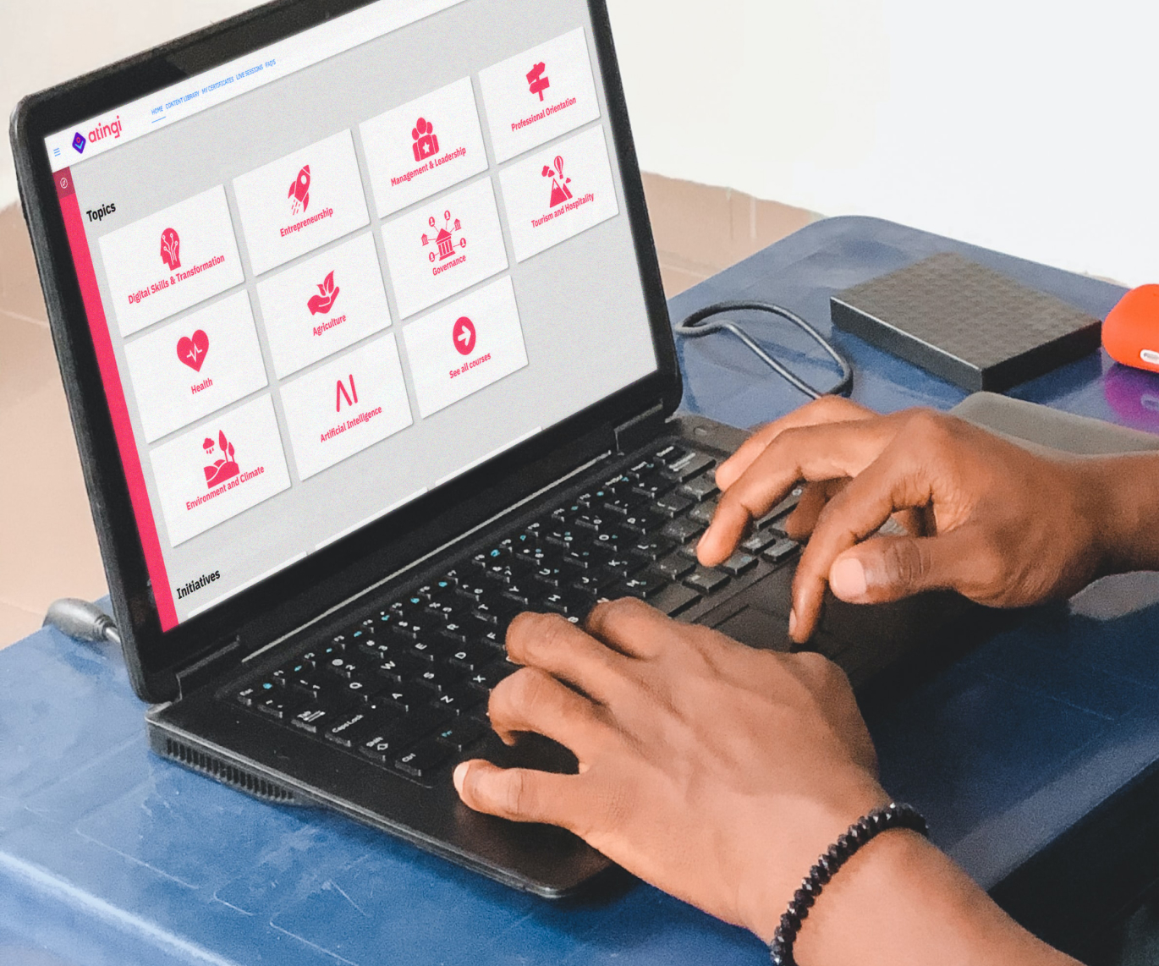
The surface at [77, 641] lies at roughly 96.8 cm from the camera.
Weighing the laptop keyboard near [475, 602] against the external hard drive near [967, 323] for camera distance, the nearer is the laptop keyboard.
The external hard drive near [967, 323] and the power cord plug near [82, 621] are 43.4 cm apart.
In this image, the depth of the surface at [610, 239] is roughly 101.8 cm.
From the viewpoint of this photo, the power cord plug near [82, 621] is 96.2 cm away.
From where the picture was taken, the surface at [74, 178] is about 85.0 cm away.
